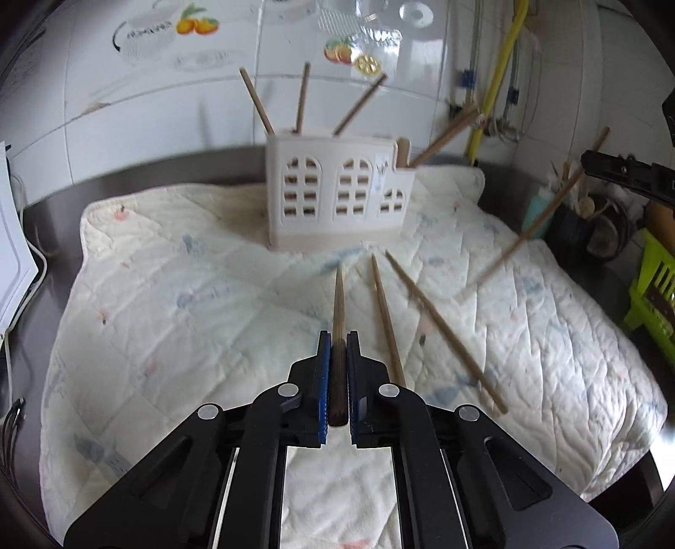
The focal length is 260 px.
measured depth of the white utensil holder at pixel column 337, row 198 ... 296 millimetres
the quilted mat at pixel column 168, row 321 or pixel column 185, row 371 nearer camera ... pixel column 185, row 371
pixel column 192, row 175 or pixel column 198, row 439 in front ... pixel column 198, row 439
